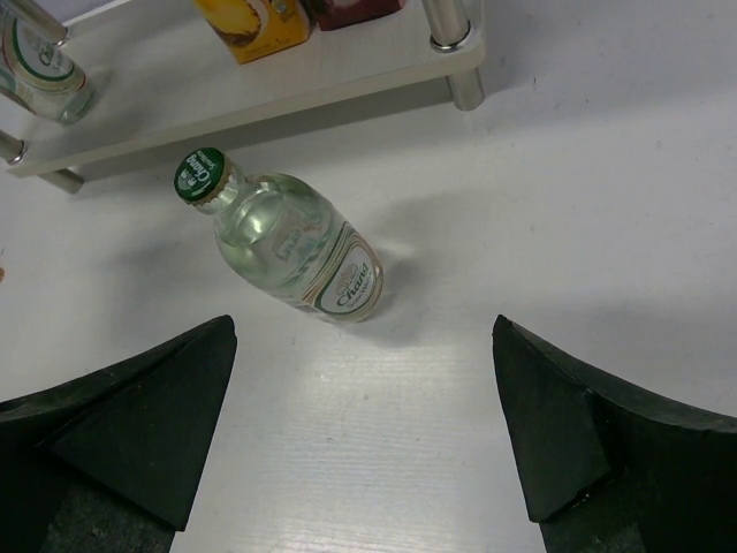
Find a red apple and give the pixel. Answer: The camera can't see the red apple from here.
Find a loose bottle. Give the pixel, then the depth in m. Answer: (x=288, y=248), 0.229 metres
